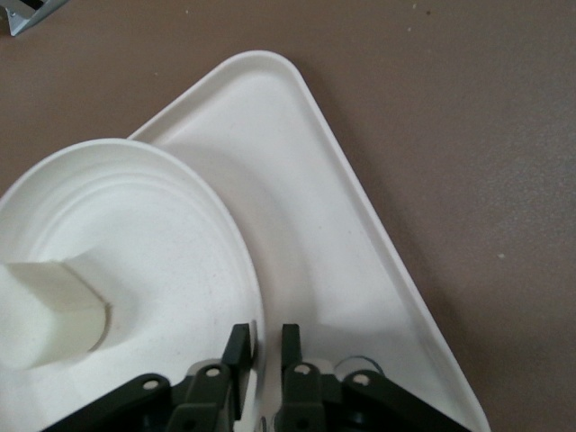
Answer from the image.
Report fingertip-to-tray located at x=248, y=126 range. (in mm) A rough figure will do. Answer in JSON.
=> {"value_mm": 109}
